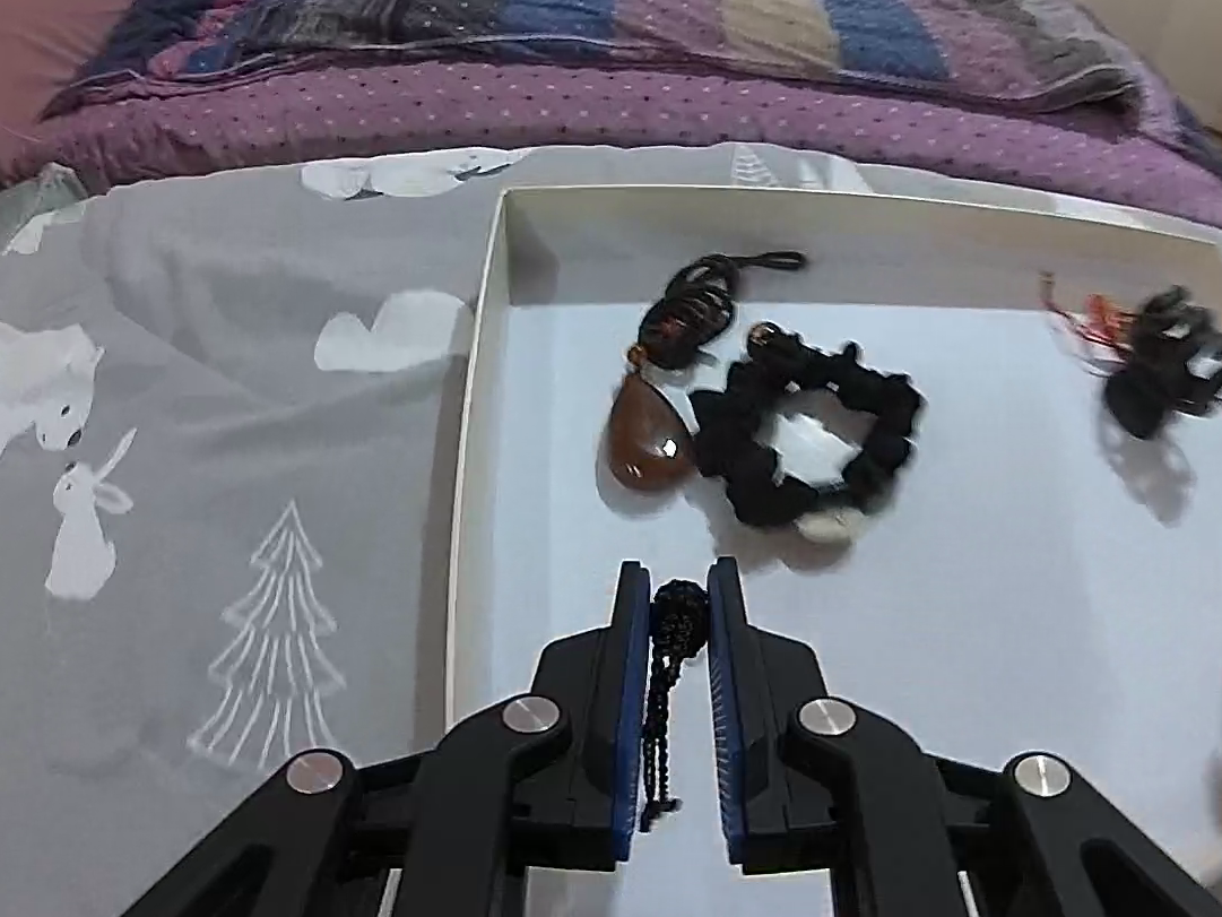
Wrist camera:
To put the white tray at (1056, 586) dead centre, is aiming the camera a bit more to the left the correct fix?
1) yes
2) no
2)
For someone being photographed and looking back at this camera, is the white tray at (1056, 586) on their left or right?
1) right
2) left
2)
